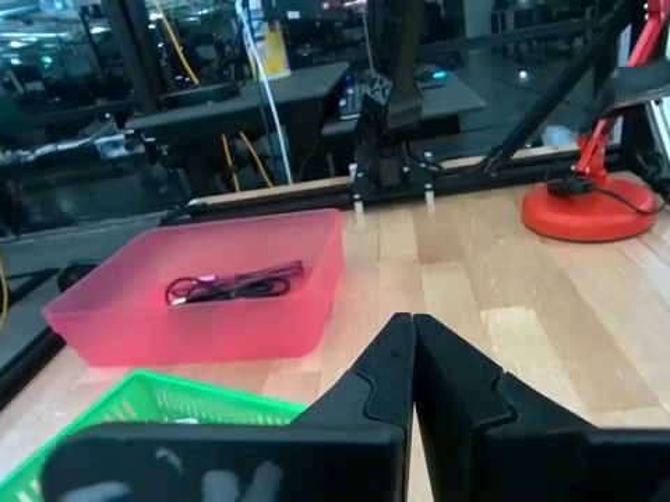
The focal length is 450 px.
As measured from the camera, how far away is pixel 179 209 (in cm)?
80.7

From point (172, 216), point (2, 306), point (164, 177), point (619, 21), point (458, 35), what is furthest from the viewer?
point (164, 177)

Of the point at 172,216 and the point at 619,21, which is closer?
the point at 619,21

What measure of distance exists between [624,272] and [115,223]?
3.611m

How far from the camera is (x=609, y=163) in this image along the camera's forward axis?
24.79 inches

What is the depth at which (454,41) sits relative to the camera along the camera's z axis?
305.6 centimetres

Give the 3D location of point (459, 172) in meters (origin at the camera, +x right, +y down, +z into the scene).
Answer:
(0.195, -0.123, 0.691)

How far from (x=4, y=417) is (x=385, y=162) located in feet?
1.689

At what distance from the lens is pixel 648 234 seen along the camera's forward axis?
46.4 centimetres

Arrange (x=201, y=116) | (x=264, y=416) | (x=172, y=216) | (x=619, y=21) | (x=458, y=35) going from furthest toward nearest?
(x=458, y=35) > (x=201, y=116) > (x=172, y=216) > (x=619, y=21) > (x=264, y=416)

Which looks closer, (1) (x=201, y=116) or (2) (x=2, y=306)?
(1) (x=201, y=116)

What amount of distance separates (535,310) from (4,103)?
3898mm

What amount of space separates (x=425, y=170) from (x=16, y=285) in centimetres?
291.7

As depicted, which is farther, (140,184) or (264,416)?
(140,184)

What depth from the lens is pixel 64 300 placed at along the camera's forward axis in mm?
443

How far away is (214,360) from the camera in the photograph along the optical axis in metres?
0.416

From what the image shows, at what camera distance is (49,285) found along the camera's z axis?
2.773 m

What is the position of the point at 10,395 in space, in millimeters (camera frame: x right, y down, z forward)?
(-291, 130, 427)

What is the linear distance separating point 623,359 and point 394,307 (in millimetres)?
199

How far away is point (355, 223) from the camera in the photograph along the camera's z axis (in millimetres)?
647

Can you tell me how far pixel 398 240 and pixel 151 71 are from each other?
2.699 ft

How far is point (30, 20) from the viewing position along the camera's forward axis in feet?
10.130

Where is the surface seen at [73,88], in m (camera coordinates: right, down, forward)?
(-1.780, -1.110, 3.229)
